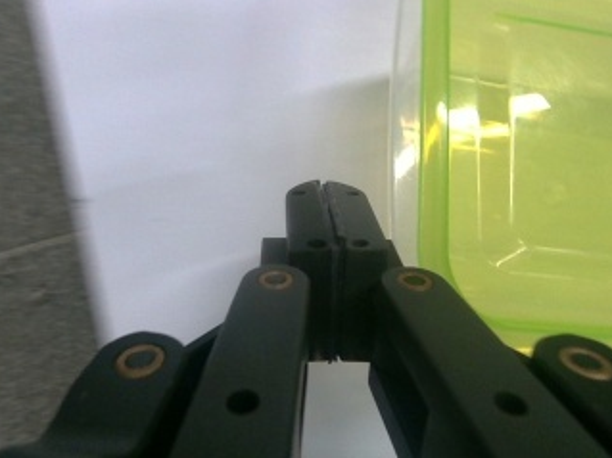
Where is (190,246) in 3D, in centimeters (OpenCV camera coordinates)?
(-3.5, 0.5, 12.7)

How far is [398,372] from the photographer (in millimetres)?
73

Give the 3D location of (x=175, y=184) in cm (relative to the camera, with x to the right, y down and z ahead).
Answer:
(-4.1, -1.4, 13.0)

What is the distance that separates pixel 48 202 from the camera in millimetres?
758

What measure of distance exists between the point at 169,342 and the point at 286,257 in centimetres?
3.4

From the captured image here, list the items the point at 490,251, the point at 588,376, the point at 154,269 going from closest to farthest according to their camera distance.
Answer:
the point at 588,376 → the point at 154,269 → the point at 490,251

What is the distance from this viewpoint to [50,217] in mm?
755

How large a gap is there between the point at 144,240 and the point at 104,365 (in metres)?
0.073

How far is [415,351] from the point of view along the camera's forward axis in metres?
0.063

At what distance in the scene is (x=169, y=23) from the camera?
0.139 meters

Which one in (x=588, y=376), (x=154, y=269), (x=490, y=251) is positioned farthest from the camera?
(x=490, y=251)

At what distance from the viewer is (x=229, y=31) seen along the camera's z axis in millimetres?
142

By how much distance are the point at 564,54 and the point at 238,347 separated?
7.57 inches

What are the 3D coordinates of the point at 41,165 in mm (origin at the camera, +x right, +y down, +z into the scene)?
(-498, -119, 764)

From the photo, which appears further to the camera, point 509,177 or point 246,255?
point 509,177

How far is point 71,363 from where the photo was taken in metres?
0.724

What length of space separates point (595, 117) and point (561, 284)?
0.074 metres

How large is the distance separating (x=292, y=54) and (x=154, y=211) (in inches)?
2.83

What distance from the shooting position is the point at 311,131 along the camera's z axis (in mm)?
139

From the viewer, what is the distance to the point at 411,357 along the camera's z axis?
0.064 m

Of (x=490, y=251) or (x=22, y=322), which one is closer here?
(x=490, y=251)

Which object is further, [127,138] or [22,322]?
[22,322]

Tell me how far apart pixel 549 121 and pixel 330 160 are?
0.101 m
